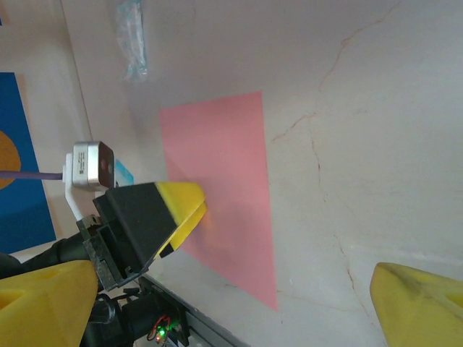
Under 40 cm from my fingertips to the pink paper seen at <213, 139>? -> Yes
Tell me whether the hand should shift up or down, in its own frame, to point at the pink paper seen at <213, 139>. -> Down
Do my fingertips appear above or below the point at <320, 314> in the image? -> Above
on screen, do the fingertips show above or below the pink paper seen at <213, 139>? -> Below
